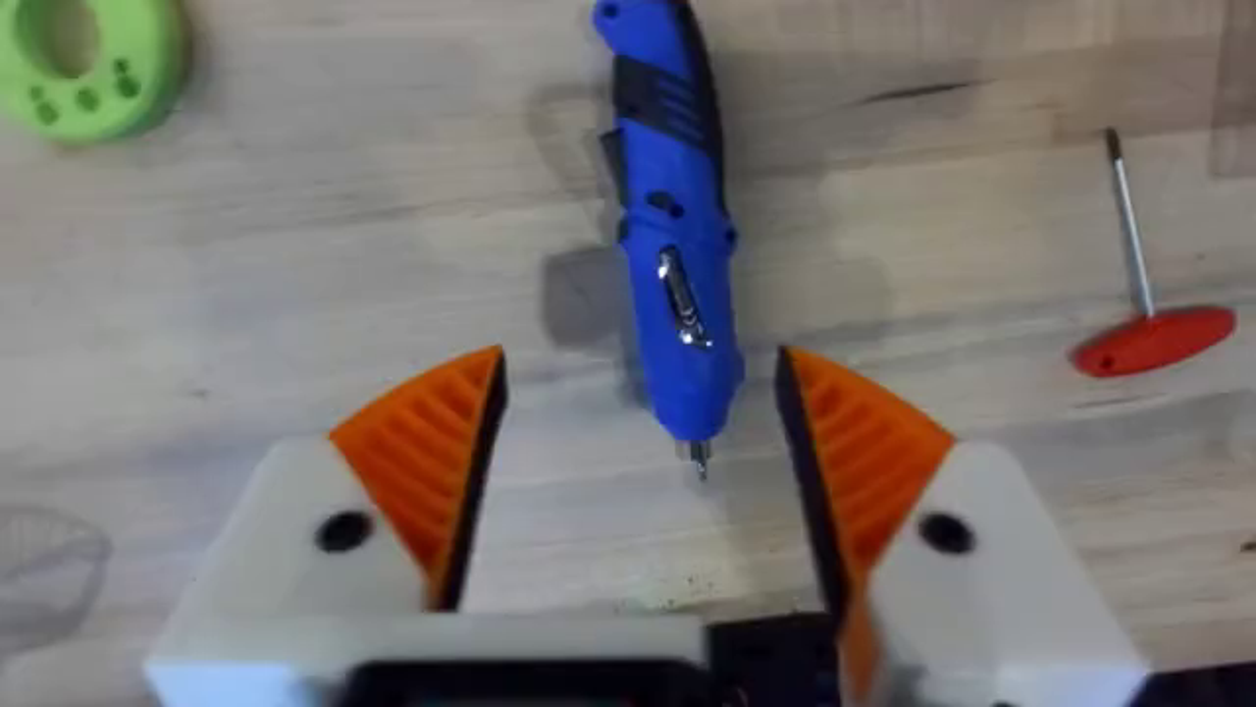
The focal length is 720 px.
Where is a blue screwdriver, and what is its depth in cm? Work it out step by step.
Position in the image: (664, 140)
Edge pixels: (620, 244), (733, 228)
Span in pixels = √((733 − 620)² + (244 − 228)²) = 114 px
Actual span ≈ 5.2 cm
Distance = focal length × actual span / span in pixels = 720 × 5.2 / 114 = 32.8 cm
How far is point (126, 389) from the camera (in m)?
0.367
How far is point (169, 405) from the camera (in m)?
0.370
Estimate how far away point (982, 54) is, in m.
0.344
